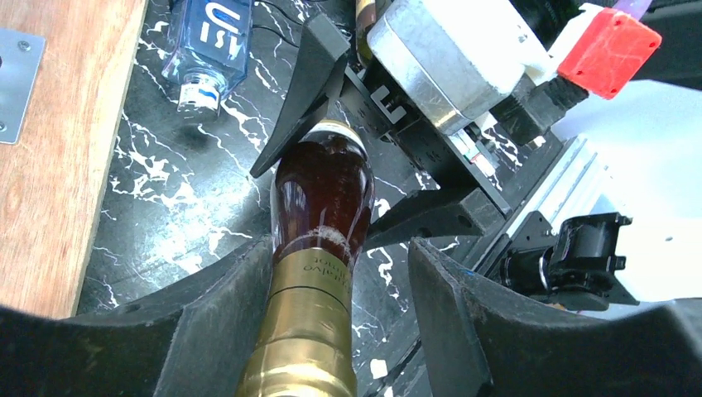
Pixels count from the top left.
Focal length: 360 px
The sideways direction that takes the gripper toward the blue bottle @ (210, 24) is left.
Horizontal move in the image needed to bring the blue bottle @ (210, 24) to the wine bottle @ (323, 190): right.
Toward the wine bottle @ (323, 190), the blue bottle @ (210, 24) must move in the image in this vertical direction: down.
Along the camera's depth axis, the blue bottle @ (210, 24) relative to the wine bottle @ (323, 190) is farther.
